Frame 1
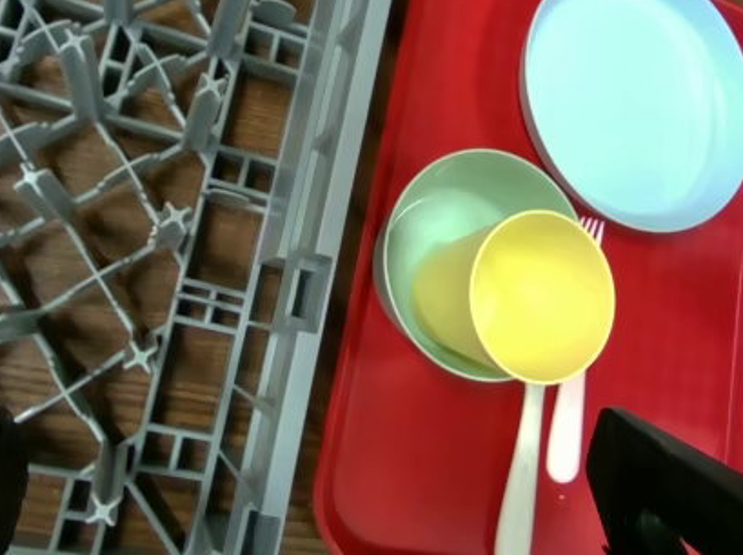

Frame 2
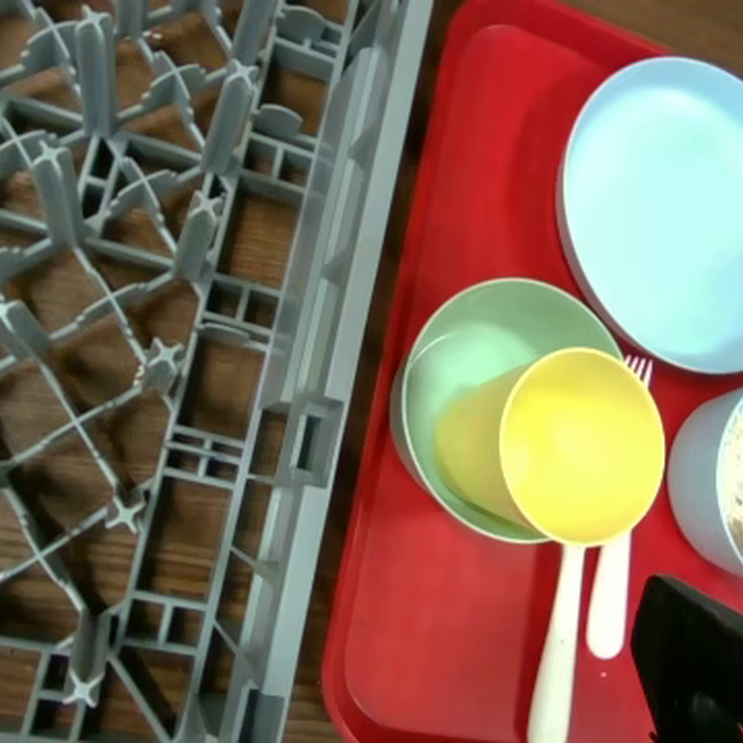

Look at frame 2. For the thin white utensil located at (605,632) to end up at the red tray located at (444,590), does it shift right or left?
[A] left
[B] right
A

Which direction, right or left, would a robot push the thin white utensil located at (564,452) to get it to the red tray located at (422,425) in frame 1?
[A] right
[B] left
B

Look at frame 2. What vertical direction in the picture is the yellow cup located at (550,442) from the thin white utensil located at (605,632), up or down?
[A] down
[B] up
B

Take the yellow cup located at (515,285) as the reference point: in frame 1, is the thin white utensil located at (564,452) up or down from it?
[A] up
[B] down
B

